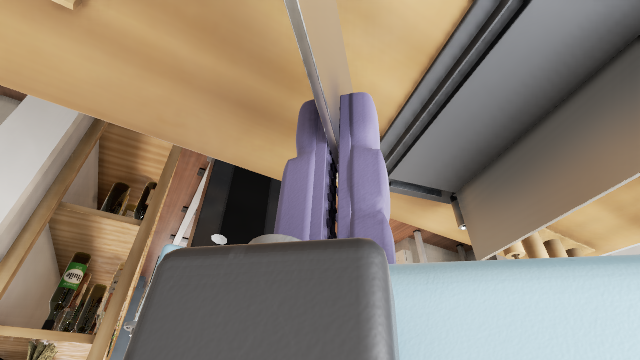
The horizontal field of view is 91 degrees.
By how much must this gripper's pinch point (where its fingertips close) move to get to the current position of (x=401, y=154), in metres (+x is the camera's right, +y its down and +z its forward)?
(0.059, 0.005, 0.133)

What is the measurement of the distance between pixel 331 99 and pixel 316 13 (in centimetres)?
2.3

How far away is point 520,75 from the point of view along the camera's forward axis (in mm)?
186

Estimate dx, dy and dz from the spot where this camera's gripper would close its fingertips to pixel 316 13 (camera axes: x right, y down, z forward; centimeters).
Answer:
(-0.7, -1.9, -3.4)

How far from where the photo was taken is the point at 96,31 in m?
0.176

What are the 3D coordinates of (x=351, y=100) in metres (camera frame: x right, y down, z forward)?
(0.011, -0.027, 0.105)

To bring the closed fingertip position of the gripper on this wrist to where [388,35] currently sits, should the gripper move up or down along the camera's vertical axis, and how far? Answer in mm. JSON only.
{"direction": "up", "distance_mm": 56}

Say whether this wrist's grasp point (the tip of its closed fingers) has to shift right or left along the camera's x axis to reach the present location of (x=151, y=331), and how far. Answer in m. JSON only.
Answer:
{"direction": "left", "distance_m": 0.026}

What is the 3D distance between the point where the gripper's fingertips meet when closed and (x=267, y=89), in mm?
104

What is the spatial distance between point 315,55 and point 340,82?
1.69 inches

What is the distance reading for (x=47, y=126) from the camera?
0.857m

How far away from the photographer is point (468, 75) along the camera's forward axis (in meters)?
0.188

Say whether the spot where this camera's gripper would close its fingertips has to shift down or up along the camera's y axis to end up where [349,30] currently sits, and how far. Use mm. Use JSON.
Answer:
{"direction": "up", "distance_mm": 58}

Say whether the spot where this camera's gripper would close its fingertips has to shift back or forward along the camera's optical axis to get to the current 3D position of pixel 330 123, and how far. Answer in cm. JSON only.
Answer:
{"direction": "back", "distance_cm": 2.6}

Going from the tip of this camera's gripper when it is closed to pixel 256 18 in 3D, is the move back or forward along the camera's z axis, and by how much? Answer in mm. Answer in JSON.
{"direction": "forward", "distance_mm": 53}

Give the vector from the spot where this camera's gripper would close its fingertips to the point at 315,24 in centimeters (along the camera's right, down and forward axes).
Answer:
(-0.7, -1.5, -3.7)

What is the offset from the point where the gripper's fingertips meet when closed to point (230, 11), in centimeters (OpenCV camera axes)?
(-5.3, -6.5, 5.1)

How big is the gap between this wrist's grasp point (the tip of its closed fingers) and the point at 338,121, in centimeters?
1.5

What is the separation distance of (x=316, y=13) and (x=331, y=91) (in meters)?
0.021

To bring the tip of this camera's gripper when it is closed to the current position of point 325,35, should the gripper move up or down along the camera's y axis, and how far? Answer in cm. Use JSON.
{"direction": "up", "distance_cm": 1.8}
